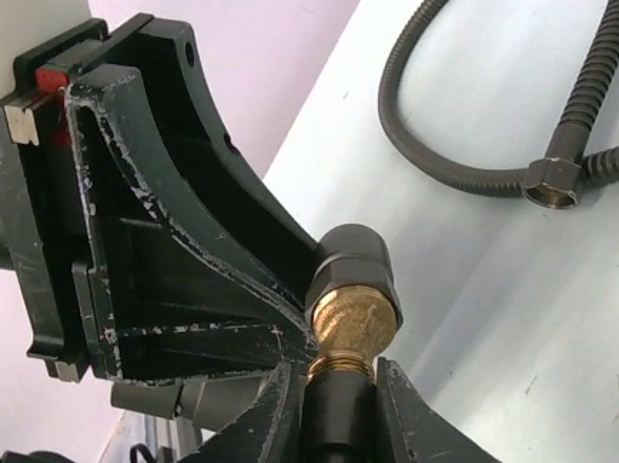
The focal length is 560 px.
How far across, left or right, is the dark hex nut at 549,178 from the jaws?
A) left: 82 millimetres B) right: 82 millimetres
B
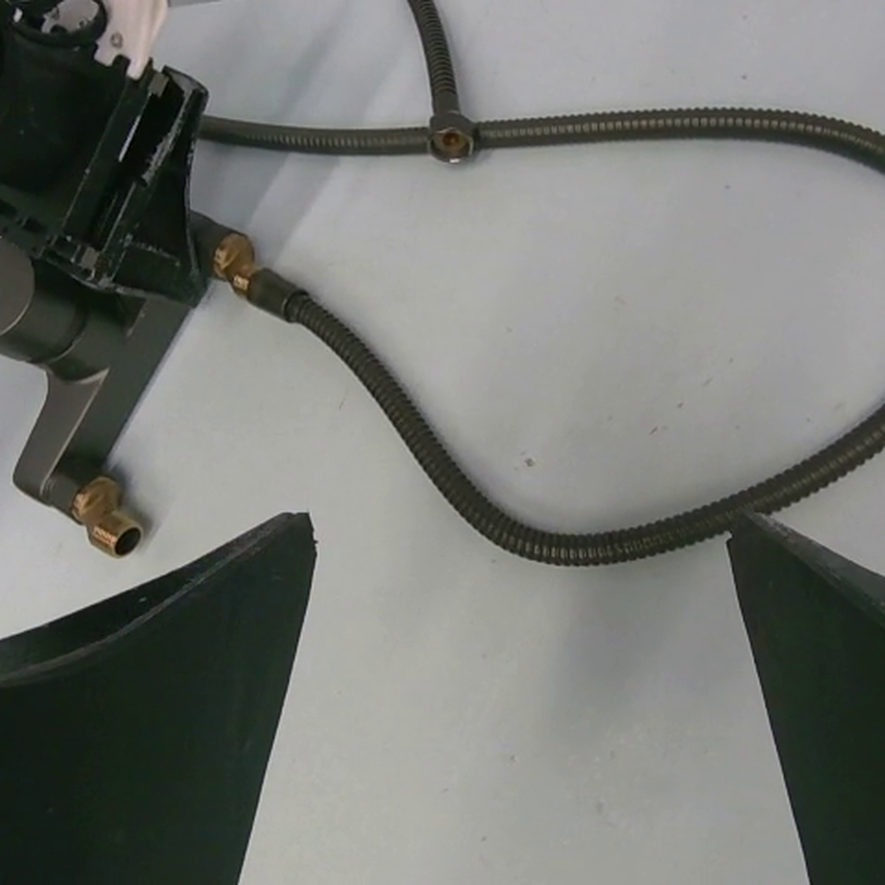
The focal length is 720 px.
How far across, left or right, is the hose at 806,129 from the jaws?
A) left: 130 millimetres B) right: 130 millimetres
B
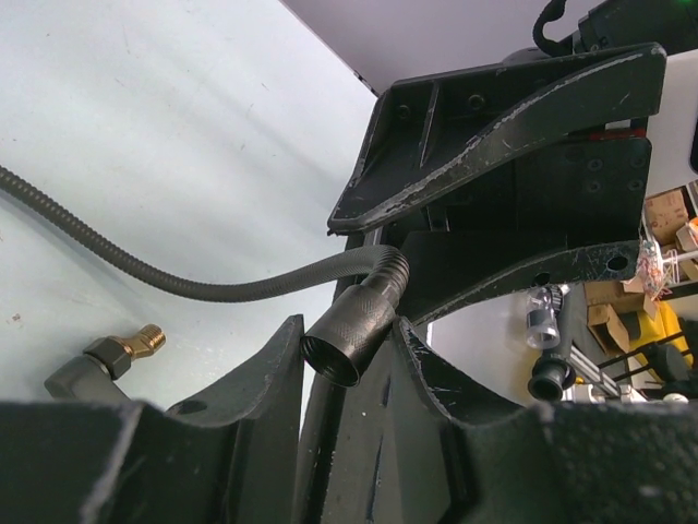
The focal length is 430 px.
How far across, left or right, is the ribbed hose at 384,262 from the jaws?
Right: 13 millimetres
